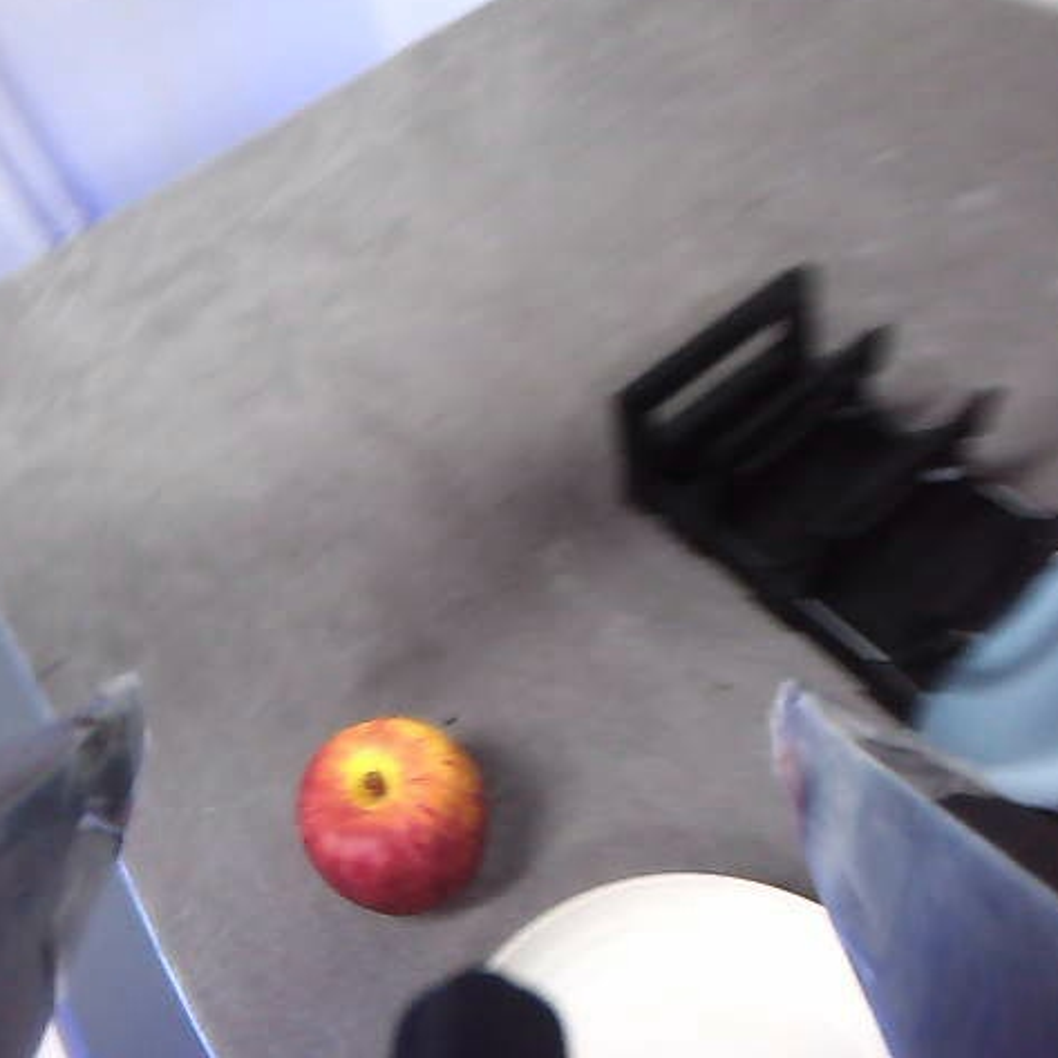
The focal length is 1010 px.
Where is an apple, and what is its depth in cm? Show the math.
Pixel: (394, 810)
Opposite edges: (379, 718), (404, 913)
Size in the image = sqrt((404 - 379)^2 + (913 - 718)^2) = 197 px
Physical size: about 7.3 cm
Distance from the camera = focal length * physical size / size in the image = 1010 * 7.3 / 197 = 37.4 cm
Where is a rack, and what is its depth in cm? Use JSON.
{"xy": [830, 490], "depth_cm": 46.8}
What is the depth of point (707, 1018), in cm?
36.7
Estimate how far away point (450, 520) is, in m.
0.526
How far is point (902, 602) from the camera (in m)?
0.436
